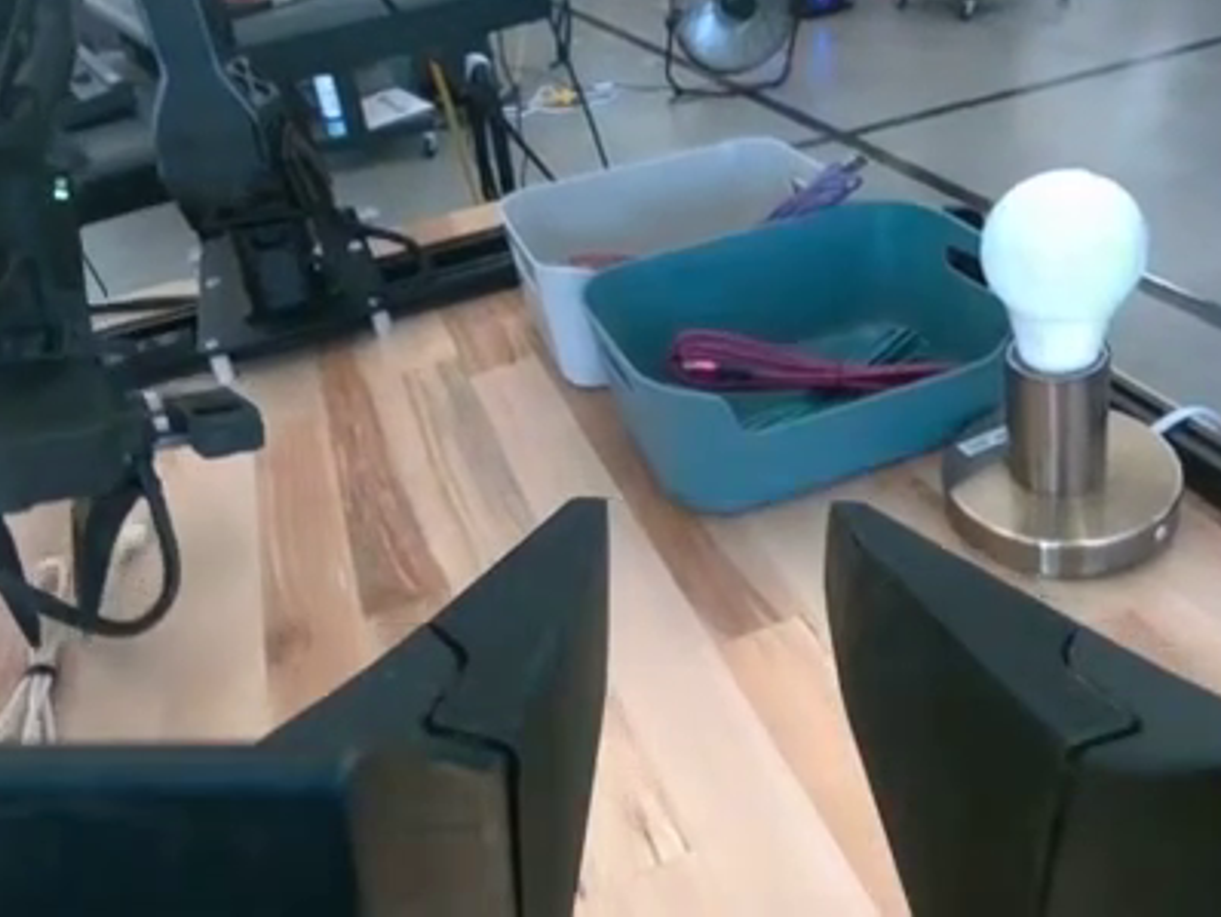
How long is the white bulb at its longest point (cm)? Just the number.
7.8

Ignore everything else; how wide is the white bulb (cm)? Just the number.
5.4

Please report the distance between the lens and the white bin at column 673, row 200. [cm] Just the number.
67.1

Who's closer to the camera, the teal bin at column 839, row 274 or the white bulb?
white bulb

Give the 3D distance separating the white bulb at column 1063, row 225 and the teal bin at column 839, row 274. [cm] Just the number.
21.2

